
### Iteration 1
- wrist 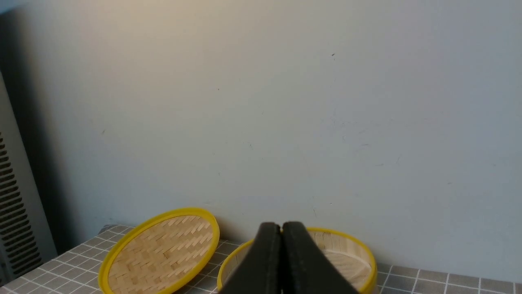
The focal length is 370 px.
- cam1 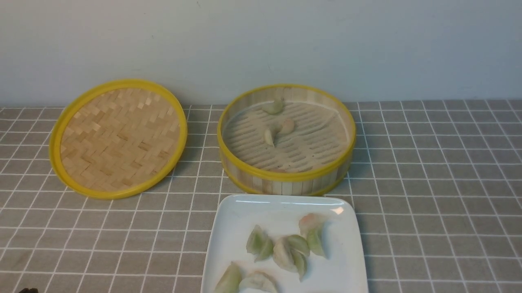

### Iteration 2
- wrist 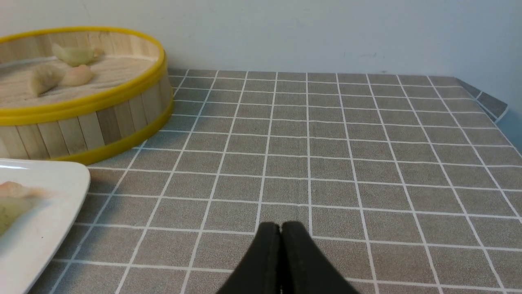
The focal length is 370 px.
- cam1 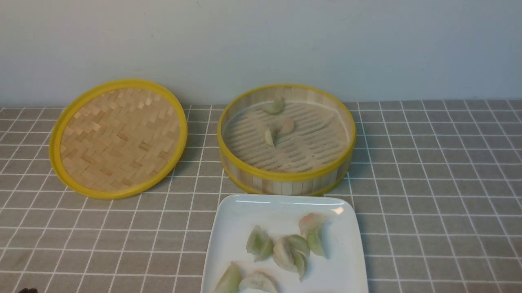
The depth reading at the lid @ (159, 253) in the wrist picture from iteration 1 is 856 millimetres.
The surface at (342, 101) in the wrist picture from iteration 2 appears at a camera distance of 518 millimetres.
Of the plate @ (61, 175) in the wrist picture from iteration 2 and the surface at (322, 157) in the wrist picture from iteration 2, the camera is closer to the plate @ (61, 175) in the wrist picture from iteration 2.
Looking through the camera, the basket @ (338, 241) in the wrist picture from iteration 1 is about 701 millimetres away.
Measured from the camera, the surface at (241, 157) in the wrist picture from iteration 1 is 789 millimetres away.
